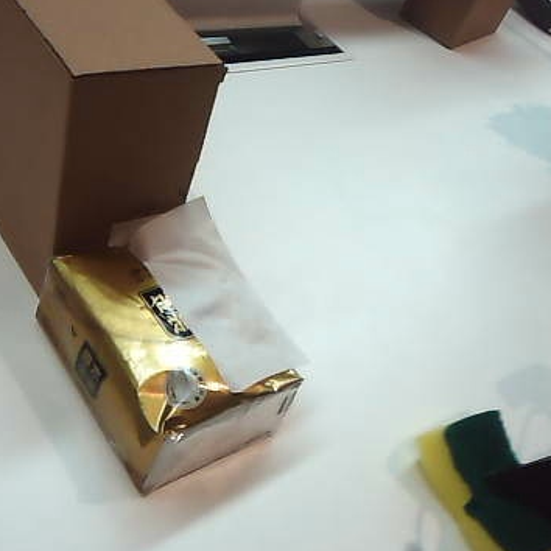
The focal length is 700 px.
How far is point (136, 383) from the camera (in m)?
0.37
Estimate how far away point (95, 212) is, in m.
0.41
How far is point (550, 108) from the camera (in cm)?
96.6
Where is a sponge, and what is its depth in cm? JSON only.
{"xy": [508, 534], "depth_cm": 44.1}
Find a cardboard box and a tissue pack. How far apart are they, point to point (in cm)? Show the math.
Cardboard box: pixel (64, 84), depth: about 34.2 cm
Tissue pack: pixel (162, 402), depth: about 36.5 cm
Offset in the image plane: about 16.3 cm
Depth offset = 36.5 - 34.2 = 2.3 cm
Distance = sqrt(offset in the image plane^2 + depth offset^2) = sqrt(16.3^2 + 2.3^2) = 16.5 cm
